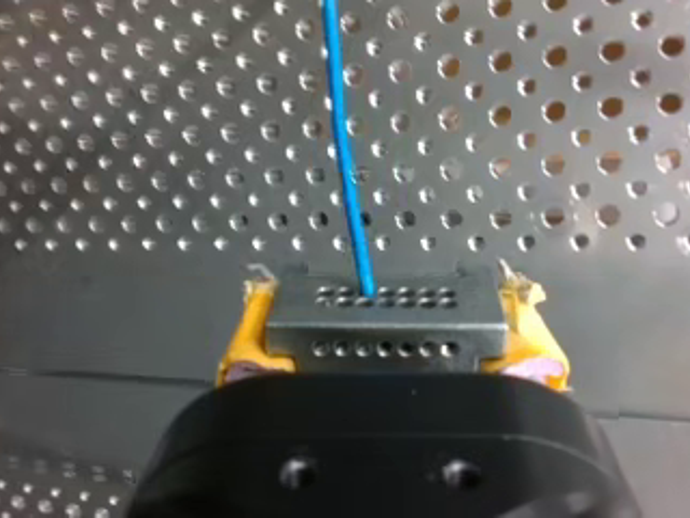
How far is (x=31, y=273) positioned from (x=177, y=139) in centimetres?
11.7

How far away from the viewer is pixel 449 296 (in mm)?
120

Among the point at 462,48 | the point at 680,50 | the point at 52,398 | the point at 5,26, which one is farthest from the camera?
the point at 52,398

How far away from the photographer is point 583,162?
0.241 metres

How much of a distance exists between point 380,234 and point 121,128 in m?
0.136

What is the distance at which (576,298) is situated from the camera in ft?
0.818

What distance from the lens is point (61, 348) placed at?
0.352 m

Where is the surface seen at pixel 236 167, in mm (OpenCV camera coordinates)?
(-49, -41, 295)

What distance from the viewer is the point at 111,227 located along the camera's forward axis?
0.327 metres

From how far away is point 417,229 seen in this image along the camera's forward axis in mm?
269

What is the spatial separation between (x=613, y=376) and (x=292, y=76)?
0.593 feet

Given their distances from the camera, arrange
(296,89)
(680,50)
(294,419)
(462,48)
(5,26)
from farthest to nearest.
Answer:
1. (5,26)
2. (296,89)
3. (462,48)
4. (680,50)
5. (294,419)

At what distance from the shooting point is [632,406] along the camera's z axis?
24.8 centimetres

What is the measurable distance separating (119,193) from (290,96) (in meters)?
0.102

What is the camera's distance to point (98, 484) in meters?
0.359

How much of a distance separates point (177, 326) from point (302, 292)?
213mm

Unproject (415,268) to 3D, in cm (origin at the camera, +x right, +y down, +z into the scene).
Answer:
(3.0, 0.4, 27.2)

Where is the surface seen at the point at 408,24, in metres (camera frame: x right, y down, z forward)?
(0.025, -0.093, 0.256)

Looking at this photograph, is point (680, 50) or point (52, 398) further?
point (52, 398)

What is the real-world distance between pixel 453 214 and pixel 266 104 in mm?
95

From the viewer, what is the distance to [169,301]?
32.2 cm

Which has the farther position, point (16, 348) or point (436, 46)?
point (16, 348)

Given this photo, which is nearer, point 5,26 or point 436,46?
point 436,46
